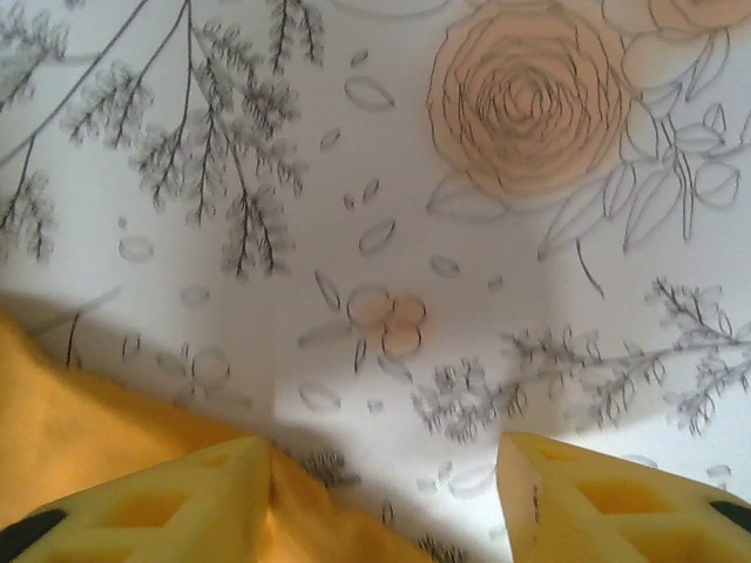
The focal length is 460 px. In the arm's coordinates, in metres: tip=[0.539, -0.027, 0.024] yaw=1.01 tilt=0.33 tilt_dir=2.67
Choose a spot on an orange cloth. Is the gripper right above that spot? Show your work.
Orange cloth: at (79, 431)
Where the gripper would land: (385, 441)
Error right in the image ≈ -0.064 m
Error up in the image ≈ 0.005 m
Image right, in the arm's axes = (cos(yaw), sin(yaw)) = (cos(1.01), sin(1.01)) = (0.532, 0.847)
Image up, in the arm's axes = (-sin(yaw), cos(yaw)) = (-0.847, 0.532)
Move = error right · image right + error up · image up = -0.064 · (0.532, 0.847) + 0.005 · (-0.847, 0.532) = (-0.038, -0.052) m
Target = tip + move = (0.539, -0.027) + (-0.038, -0.052) = (0.501, -0.079) m
Distance to move = √((-0.038)² + (-0.052)²) = 0.064 m
Lined up (within 0.02 m)? 0.064 ≥ 0.02, so no
